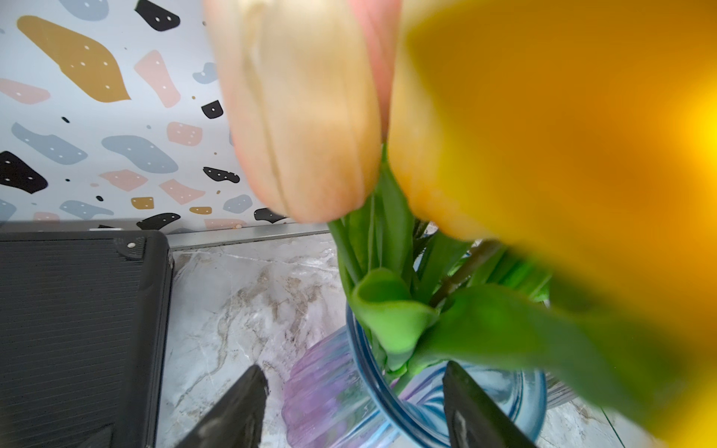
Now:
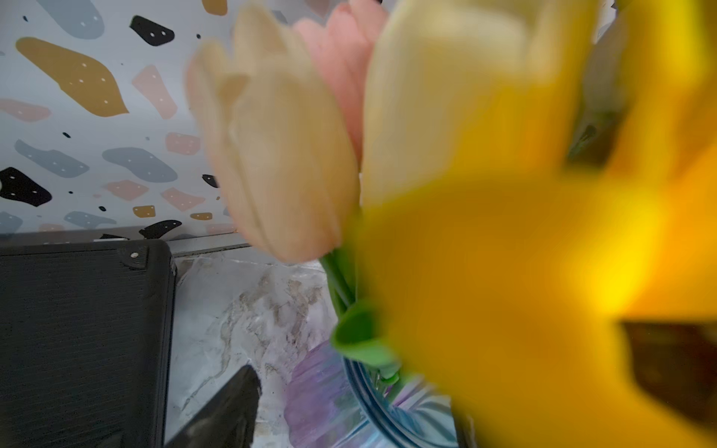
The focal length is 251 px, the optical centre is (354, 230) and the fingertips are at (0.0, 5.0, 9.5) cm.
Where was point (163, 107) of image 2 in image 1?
[165, 95]
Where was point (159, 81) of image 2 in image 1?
[162, 68]
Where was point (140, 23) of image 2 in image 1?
[146, 7]
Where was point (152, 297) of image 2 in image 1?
[149, 288]
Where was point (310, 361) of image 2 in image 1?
[309, 358]
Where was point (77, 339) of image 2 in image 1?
[68, 329]
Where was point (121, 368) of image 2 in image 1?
[113, 360]
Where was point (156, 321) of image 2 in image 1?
[152, 313]
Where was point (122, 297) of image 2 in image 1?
[117, 287]
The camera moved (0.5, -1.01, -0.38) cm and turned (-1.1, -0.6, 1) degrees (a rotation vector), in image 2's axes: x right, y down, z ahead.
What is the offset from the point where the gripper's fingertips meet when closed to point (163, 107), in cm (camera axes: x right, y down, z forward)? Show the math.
Same point in image 1: (165, 95)
Lens distortion: small
Without the rotation = (165, 95) rotated by (1.1, 0.6, -1) degrees = (165, 93)
Shift in y = 93 − 107 = -14 px
Pixels from centre = 93 − 230 = -137 px
Depth = (focal length × move down − pixels from centre × move ahead) ÷ shift = (251 × (-1.01) − (-137) × (-0.38)) ÷ (-14) = (-253.51 − 52.06) ÷ (-14) = -305.57 ÷ (-14) = 21.8 cm
Right of the camera ≈ -16.7 cm
Down from the camera ≈ -10.1 cm
Offset = (right, down, depth) − fingertips = (-16.7, -10.1, 21.8) − (0.0, 5.0, 9.5) = (-16.7, -15.1, 12.3) cm
Would the fingertips close on that exact spot? no
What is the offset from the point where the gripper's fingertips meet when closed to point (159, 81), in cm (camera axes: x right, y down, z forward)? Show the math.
Same point in image 1: (162, 68)
Lens distortion: small
Without the rotation = (162, 68) rotated by (1.1, 0.6, -1) degrees = (161, 66)
Shift in y = 66 − 81 = -15 px
Pixels from centre = 66 − 230 = -164 px
Depth = (focal length × move down − pixels from centre × move ahead) ÷ shift = (251 × (-1.01) − (-164) × (-0.38)) ÷ (-15) = (-253.51 − 62.32) ÷ (-15) = -315.83 ÷ (-15) = 21.1 cm
Right of the camera ≈ -16.5 cm
Down from the camera ≈ -11.8 cm
Offset = (right, down, depth) − fingertips = (-16.5, -11.8, 21.1) − (0.0, 5.0, 9.5) = (-16.5, -16.8, 11.6) cm
Would the fingertips close on that exact spot? no
